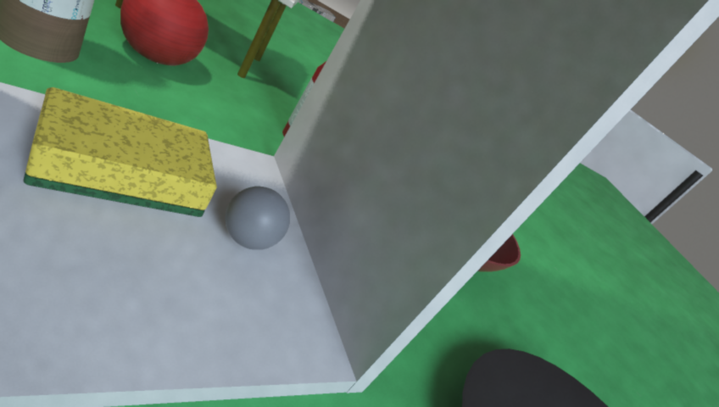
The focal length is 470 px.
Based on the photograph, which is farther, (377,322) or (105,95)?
(105,95)

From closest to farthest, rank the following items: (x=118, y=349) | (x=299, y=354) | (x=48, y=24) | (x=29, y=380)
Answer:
(x=29, y=380) < (x=118, y=349) < (x=299, y=354) < (x=48, y=24)

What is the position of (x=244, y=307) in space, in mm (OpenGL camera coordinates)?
(-69, -63, -285)

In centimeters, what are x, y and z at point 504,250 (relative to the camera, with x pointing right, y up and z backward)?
(15.9, -5.2, -52.1)

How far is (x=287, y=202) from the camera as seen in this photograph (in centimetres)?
39.6

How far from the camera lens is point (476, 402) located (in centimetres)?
32.5

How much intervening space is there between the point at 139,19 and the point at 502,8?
338 millimetres

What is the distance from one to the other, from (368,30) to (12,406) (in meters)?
0.30

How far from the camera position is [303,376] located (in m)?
0.27

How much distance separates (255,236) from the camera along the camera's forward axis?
11.95 inches

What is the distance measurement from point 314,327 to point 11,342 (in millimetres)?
158

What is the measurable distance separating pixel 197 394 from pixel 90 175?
14.1 cm

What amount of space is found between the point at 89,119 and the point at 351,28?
0.649ft

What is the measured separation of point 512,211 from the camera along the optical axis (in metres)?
0.22

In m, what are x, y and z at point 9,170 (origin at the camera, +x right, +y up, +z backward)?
(-0.199, 0.019, -0.270)

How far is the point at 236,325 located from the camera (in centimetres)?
27.2

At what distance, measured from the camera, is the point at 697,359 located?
668 millimetres

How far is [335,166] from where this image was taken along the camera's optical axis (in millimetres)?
353

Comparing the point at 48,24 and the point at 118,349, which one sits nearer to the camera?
the point at 118,349

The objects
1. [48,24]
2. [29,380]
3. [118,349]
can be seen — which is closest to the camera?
[29,380]

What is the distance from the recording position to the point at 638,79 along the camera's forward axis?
0.19 metres

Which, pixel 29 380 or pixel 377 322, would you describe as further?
pixel 377 322

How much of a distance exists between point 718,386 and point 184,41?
2.568 ft
